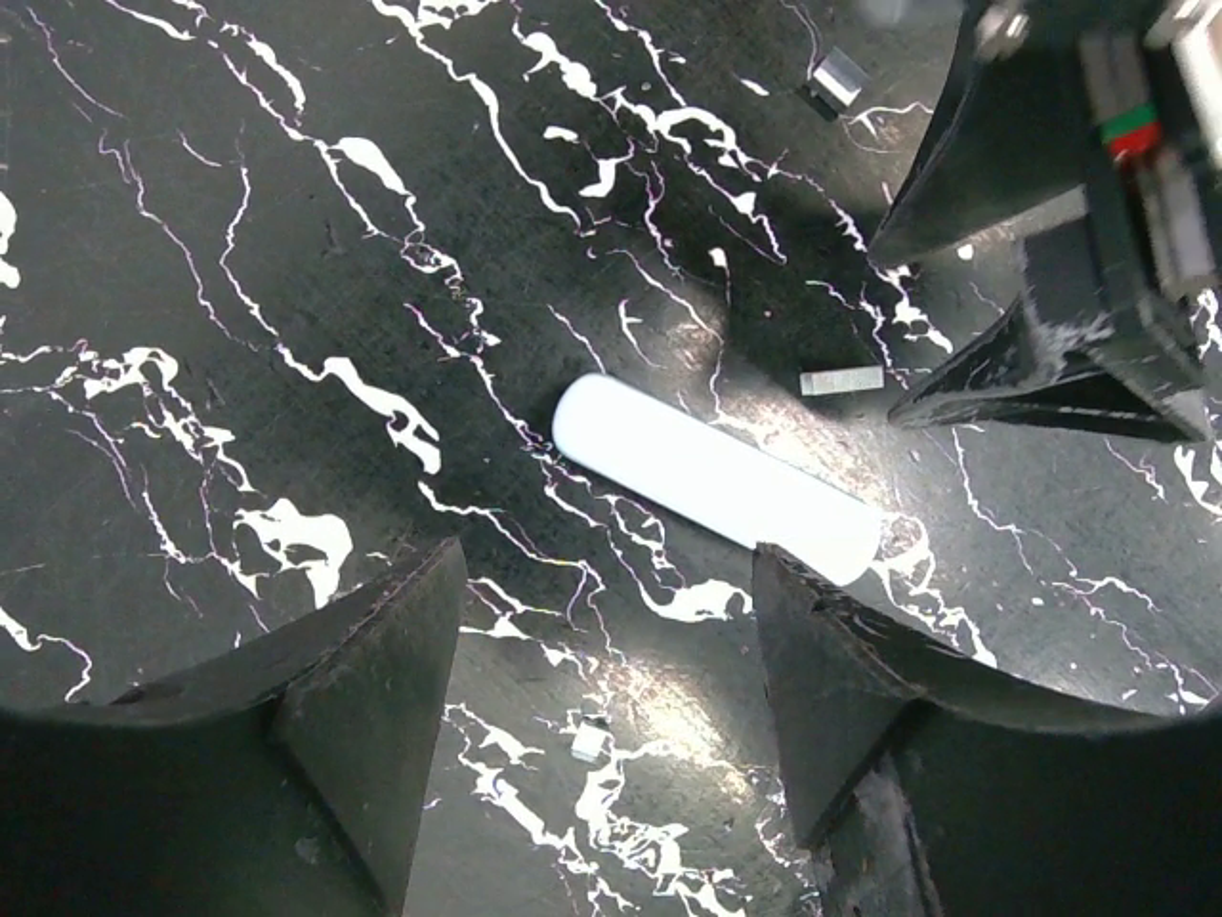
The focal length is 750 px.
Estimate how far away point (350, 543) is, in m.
0.26
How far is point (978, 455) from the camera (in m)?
0.27
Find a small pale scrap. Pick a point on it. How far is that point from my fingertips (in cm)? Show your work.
Where the fingertips would meet: pixel (604, 562), depth ≈ 14.9 cm
Small pale scrap: pixel (867, 377), depth ≈ 26.0 cm
Forward = object depth - fingertip depth = 26.0 - 14.9 = 11.1 cm
Right of the fingertips ≈ 9.1 cm
Down from the fingertips ≈ -5.0 cm
Straight-line distance = √(forward² + right² + down²) = √(11.1² + 9.1² + (-5.0)²) = 15.2 cm
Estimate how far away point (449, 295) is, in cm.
25.4
